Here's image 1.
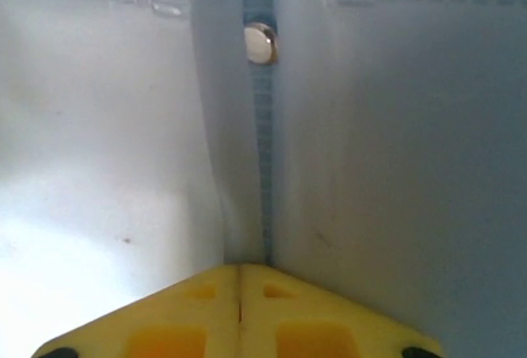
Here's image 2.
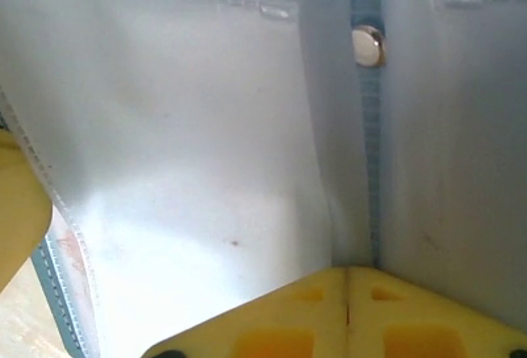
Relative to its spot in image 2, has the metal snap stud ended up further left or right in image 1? Left
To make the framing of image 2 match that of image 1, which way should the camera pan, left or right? Right
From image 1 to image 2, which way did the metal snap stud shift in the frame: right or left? Right
